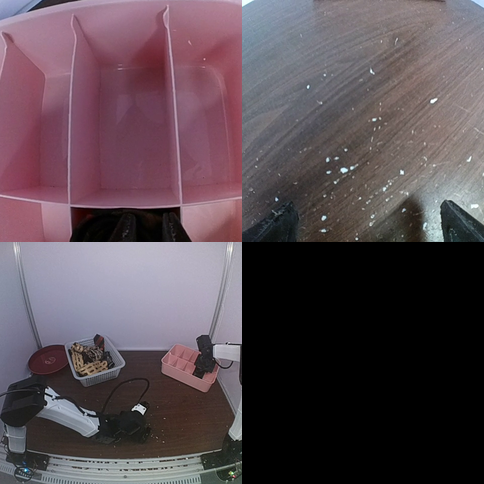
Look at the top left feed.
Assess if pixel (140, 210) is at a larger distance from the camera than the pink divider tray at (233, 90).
nope

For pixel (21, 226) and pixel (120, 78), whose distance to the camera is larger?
pixel (120, 78)

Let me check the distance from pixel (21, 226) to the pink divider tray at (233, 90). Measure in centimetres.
approximately 20.5 cm

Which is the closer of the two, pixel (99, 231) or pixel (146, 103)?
pixel (99, 231)

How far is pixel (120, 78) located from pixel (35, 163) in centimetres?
approximately 10.8 cm

